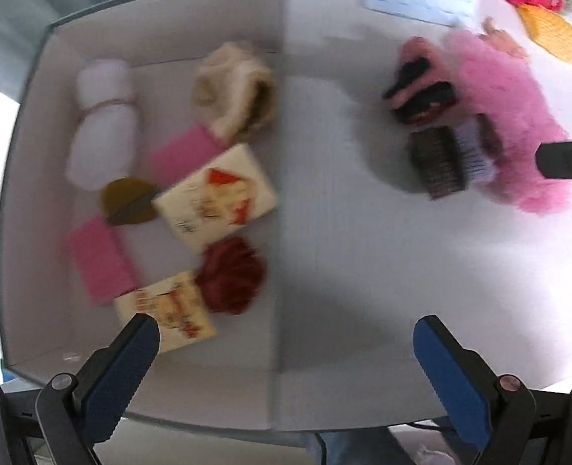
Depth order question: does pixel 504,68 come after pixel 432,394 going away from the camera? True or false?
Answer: False.
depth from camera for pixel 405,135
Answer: The scene depth at pixel 405,135 is 25.0cm.
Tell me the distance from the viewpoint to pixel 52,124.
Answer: The distance between the lens and pixel 52,124 is 20.6cm.
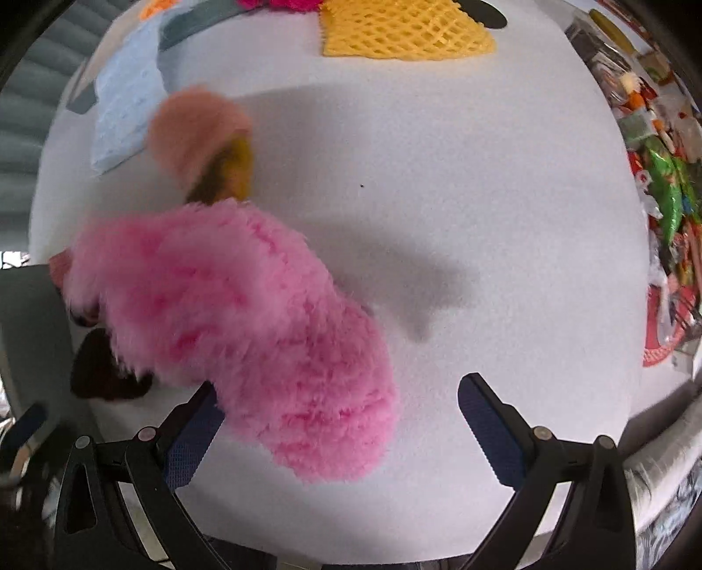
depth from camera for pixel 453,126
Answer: The scene depth at pixel 453,126 is 12.3cm.
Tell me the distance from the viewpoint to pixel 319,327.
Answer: The distance between the lens and pixel 319,327 is 10.6cm.
